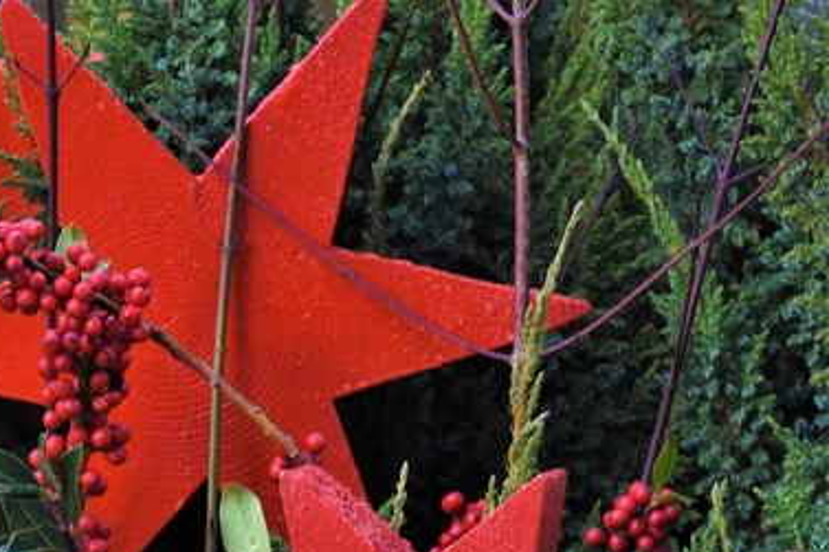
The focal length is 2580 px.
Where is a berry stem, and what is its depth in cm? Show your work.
Position in the image: (203, 374)
Edge pixels: (27, 260), (300, 449)
Size in pixels = √((300 − 27)² + (449 − 260)²) = 332 px
Real size ≈ 12.7 cm
Distance from the camera = focal length × real size / size in pixels = 2580 × 12.7 / 332 = 98.7 cm
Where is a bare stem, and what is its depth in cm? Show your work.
Position in the image: (324, 251)
Edge pixels: (144, 106), (504, 361)
Size in pixels = √((504 − 144)² + (361 − 106)²) = 441 px
Real size ≈ 17.8 cm
Distance from the camera = focal length × real size / size in pixels = 2580 × 17.8 / 441 = 104.1 cm
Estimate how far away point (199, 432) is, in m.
1.056
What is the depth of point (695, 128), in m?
1.083
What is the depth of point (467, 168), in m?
1.096
